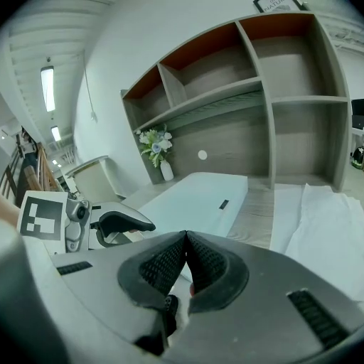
Range to the folder seen at (195, 196) in inches? Roughly is fine.
12 inches from the camera.
Tell me the distance from the viewpoint to the spot at (213, 211). Report lengths in inches. Roughly is fine.
About 9 inches from the camera.
So how far away from us is the spot at (252, 106) in this picture in inches? Roughly is fine.
Around 11 inches.
In three-dimensional space, how far apart are the folder seen at (195, 196) and the spot at (146, 150) in inches? Roughly is fine.
I'd say 12 inches.
Is the spot at (159, 231) nearer than 4 inches to the camera or not? Return a boolean.
False
Give me the range from the camera to the spot at (271, 183). Report lengths in inches. Roughly is fine.
Maybe 11 inches.
